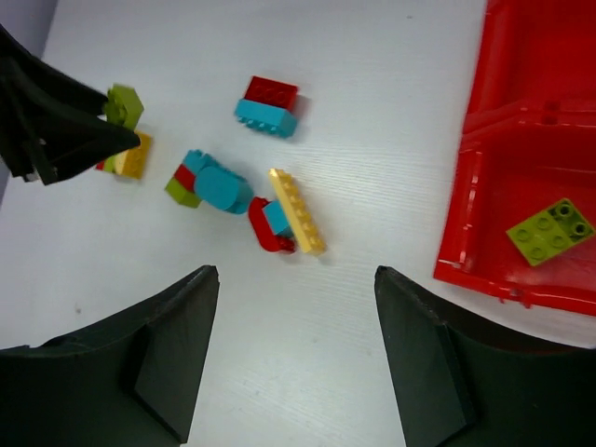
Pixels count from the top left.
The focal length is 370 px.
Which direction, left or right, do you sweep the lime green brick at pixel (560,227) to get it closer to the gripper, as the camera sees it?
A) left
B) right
A
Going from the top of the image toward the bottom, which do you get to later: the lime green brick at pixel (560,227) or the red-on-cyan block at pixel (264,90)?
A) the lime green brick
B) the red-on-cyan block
A
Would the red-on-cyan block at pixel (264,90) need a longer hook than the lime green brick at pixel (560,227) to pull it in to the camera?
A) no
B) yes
B
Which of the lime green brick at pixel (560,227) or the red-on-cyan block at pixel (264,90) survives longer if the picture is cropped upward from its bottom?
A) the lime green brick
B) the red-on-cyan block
B
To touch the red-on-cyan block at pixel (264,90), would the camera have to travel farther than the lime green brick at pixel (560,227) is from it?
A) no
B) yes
B
